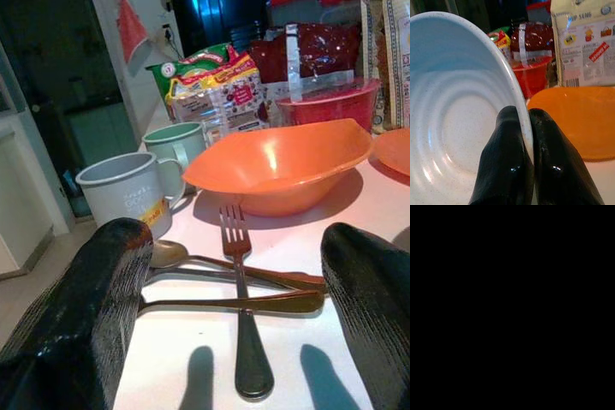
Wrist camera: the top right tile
distance camera to the orange plate near (x=590, y=121) ... 29.5 centimetres
range to point (x=536, y=17) ... 51.6 centimetres
distance to point (x=603, y=179) minus distance to point (x=549, y=148) ... 14.2 centimetres
nearer to lens (point (x=522, y=148) / point (x=594, y=154)) ... point (x=522, y=148)
point (x=497, y=85) range from camera ... 11.2 centimetres
camera-to-point (x=479, y=101) distance ... 13.2 centimetres
